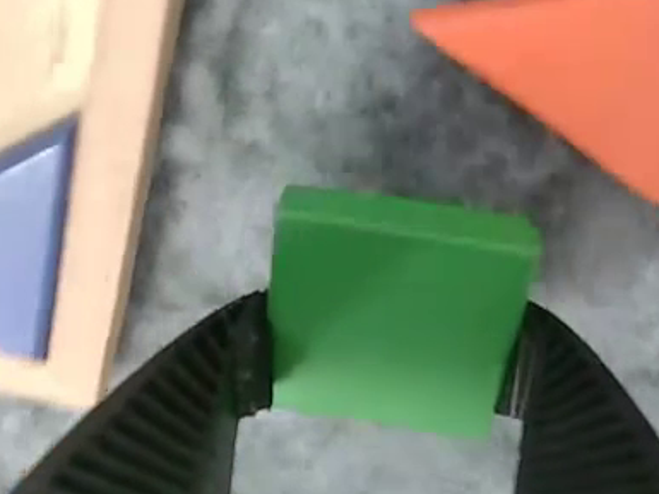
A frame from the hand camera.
Nearer to camera: pixel <29, 486>, or the green square at <397, 329>? Pixel <29, 486>
What is the depth value of pixel <384, 79>? ~120 mm
camera to pixel <286, 125> distance pls ~126 mm
What's the z-distance of pixel <555, 233> from the camera? ~134 mm
How far are pixel <286, 125> and the green square at <397, 329> from each other? ~38 mm
